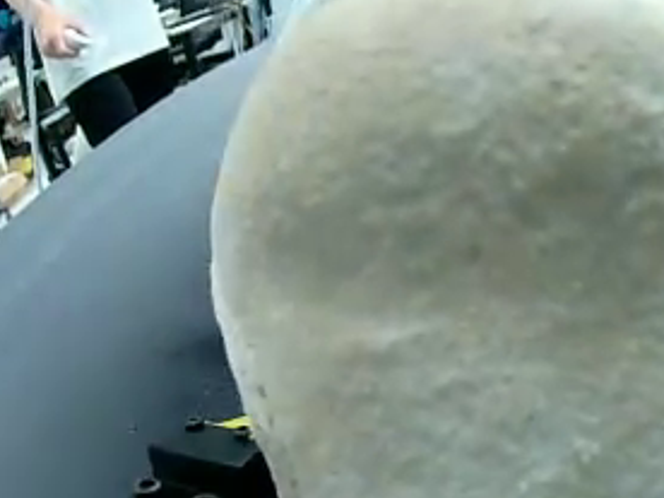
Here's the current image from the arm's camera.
From the viewpoint of this photo, the spot at [306, 244] is 5.6 cm away.
The real-world distance between the spot at [167, 400] and the spot at [200, 164] is approximately 22.3 cm.
distance from the spot at [128, 390] to the spot at [429, 169] is roughly 17.3 cm
The distance separating the spot at [138, 39] and the spot at [306, 244] is roughly 131.7 cm.
